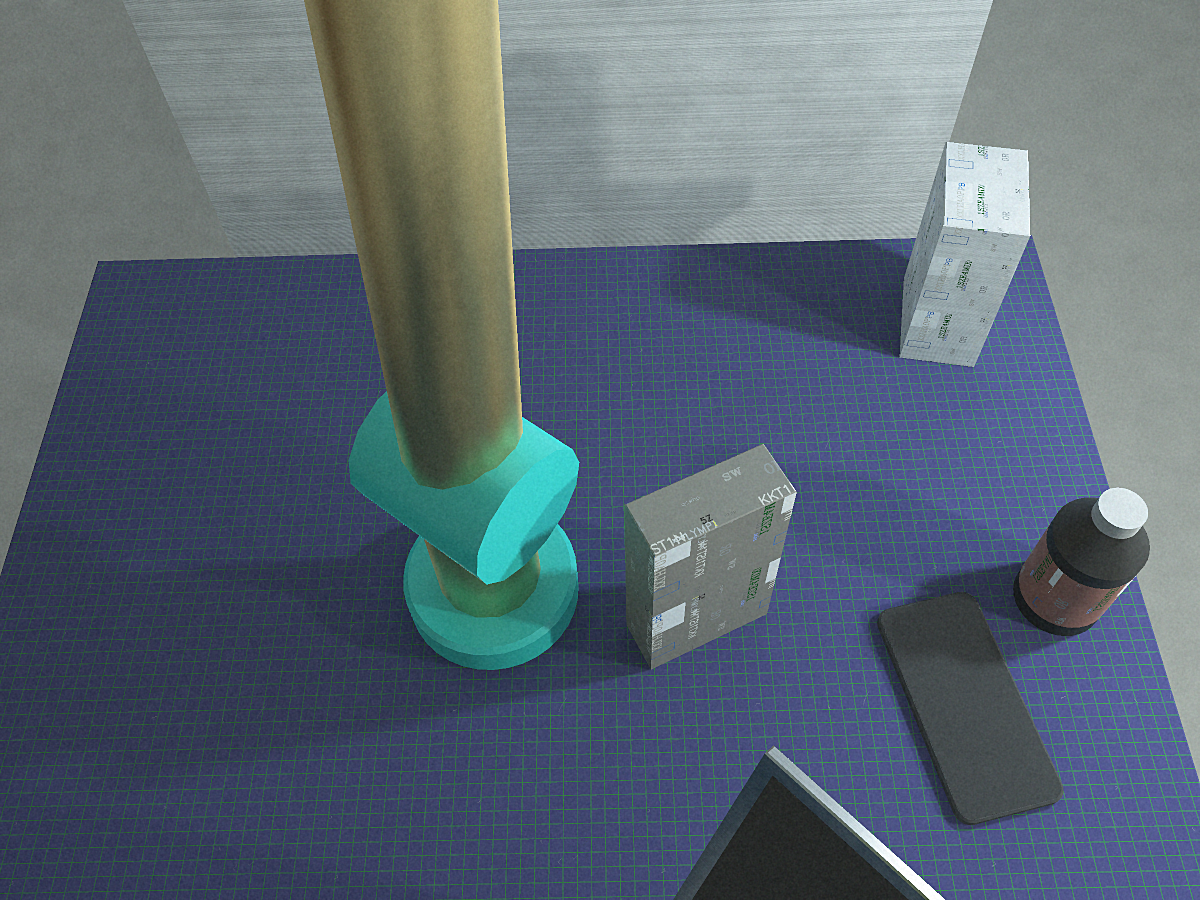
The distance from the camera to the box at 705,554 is sixty-six centimetres.
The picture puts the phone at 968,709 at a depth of seventy-five centimetres.
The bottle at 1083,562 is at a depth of seventy-one centimetres.
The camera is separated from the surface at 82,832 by seventy-three centimetres.
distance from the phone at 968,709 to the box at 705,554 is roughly twenty-four centimetres
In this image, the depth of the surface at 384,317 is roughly fifty-two centimetres.
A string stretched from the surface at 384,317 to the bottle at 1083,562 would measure forty-eight centimetres.
